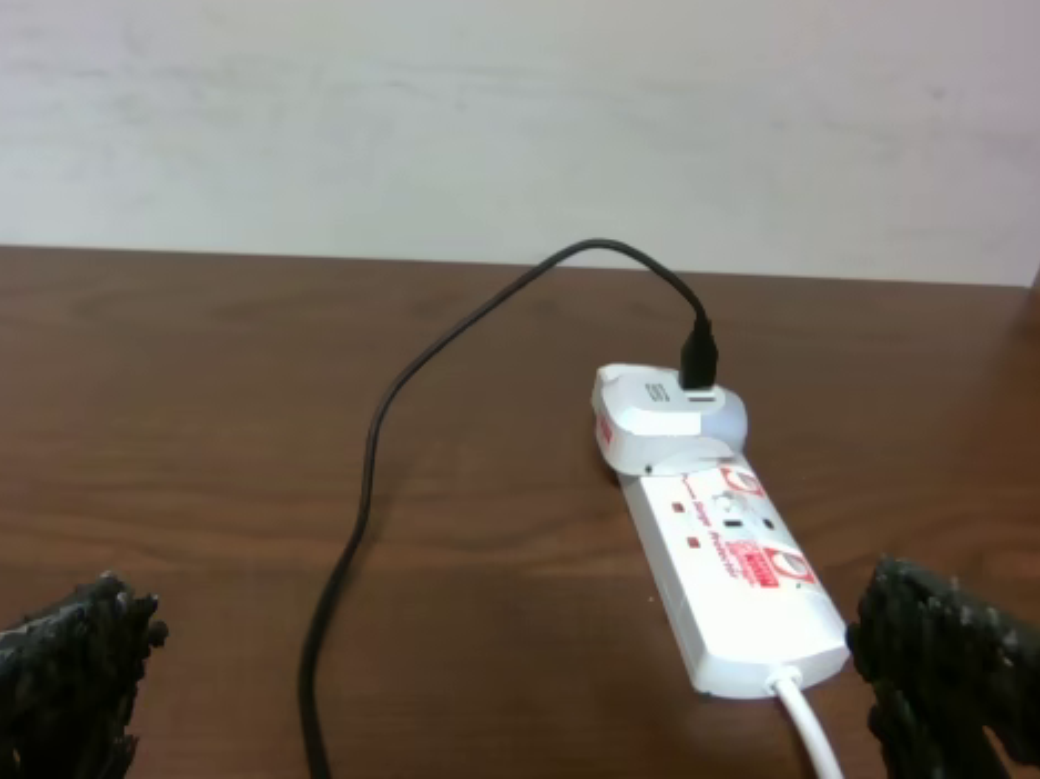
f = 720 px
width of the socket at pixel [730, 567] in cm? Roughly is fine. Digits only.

6

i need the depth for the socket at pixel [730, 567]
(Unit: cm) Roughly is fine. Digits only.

29

